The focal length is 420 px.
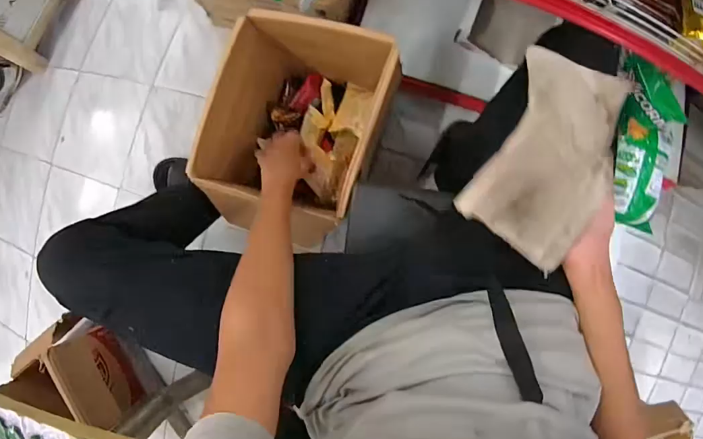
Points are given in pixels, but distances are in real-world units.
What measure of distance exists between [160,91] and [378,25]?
0.626 meters

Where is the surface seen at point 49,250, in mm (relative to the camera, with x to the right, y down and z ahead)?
(-444, 35, 491)

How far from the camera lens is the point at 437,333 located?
0.409 meters

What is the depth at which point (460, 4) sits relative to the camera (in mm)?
834

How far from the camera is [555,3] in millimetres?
487

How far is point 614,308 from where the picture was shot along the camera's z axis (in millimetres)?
415

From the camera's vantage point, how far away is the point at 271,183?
1.945ft

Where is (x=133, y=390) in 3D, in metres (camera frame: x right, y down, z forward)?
(-0.565, 0.427, 0.893)

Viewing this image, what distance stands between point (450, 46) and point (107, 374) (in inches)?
44.43

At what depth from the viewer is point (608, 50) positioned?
1.858 feet

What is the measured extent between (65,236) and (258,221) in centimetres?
31.6

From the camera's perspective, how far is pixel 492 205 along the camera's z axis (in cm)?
42.3

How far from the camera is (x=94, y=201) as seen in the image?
1.071 m

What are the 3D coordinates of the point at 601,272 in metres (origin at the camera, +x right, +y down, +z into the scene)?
(0.292, 0.057, 0.419)

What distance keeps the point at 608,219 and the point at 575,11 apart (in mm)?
319

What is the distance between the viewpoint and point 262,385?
1.152 ft
